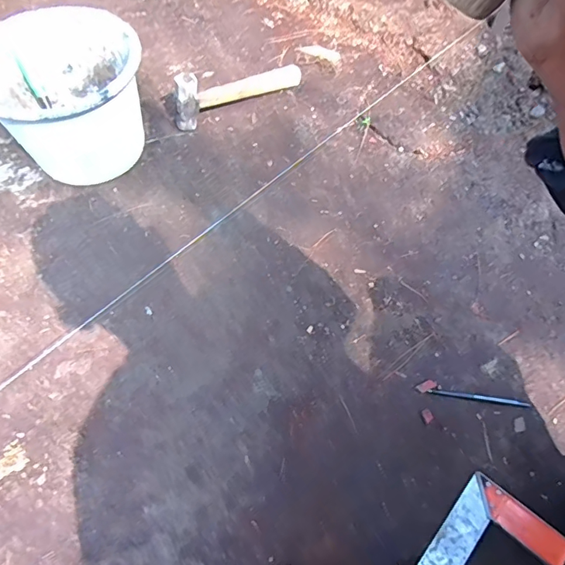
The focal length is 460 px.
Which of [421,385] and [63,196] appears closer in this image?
[421,385]

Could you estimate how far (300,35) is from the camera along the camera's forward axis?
3.301 feet

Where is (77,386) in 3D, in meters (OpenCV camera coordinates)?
(-0.283, 0.144, 0.629)

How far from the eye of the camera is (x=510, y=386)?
0.642m

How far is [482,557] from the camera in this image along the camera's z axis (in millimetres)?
537

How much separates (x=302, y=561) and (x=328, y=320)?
1.027ft

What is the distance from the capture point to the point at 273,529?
1.818 ft

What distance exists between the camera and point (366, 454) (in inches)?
23.54

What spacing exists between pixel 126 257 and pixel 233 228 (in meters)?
0.181

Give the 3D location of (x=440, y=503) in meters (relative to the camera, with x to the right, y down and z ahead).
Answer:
(0.197, 0.274, 0.566)

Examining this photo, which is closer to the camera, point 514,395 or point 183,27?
point 514,395

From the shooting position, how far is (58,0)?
104.4cm

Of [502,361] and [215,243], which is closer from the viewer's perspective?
[502,361]

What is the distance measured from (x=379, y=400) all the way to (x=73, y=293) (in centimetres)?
48.5

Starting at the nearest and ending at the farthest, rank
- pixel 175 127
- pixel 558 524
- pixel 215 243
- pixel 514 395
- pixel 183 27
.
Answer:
1. pixel 558 524
2. pixel 514 395
3. pixel 215 243
4. pixel 175 127
5. pixel 183 27

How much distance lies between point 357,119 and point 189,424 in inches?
25.38

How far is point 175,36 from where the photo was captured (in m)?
1.002

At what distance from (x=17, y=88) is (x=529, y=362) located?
0.927 meters

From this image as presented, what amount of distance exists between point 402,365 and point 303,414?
0.524 ft

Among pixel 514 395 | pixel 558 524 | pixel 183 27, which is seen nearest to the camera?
pixel 558 524

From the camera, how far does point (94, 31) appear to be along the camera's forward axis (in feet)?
2.560

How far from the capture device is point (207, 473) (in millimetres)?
575

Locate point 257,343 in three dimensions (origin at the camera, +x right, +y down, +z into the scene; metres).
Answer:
(-0.036, 0.088, 0.663)
